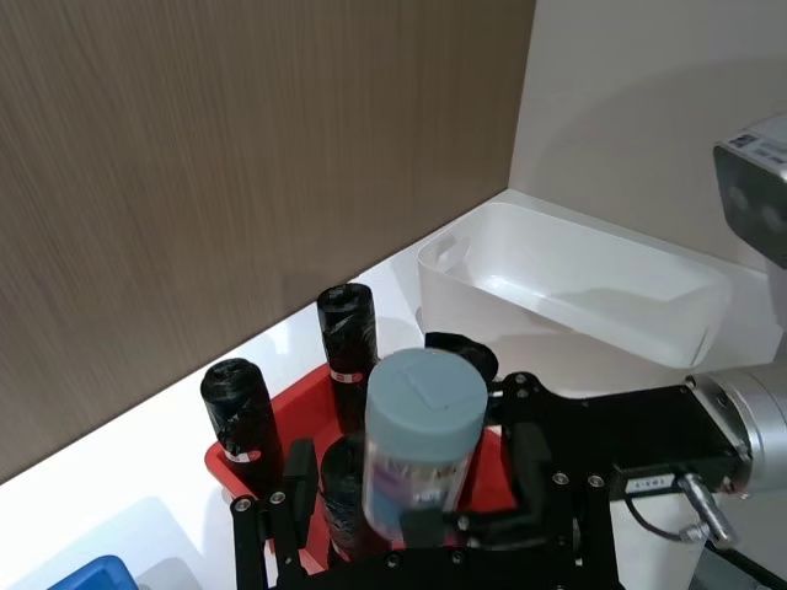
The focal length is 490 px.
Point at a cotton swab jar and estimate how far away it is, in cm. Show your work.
Position in the image: (418, 456)
Edges: (365, 441), (473, 451)
Size in the image = sqrt((473 - 365)^2 + (451 - 441)^2) = 108 px
Real size: about 4.0 cm
Distance = focal length * real size / size in the image = 490 * 4.0 / 108 = 18.1 cm
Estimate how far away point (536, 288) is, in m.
0.670
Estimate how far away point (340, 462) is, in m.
0.271
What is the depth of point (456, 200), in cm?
84.6
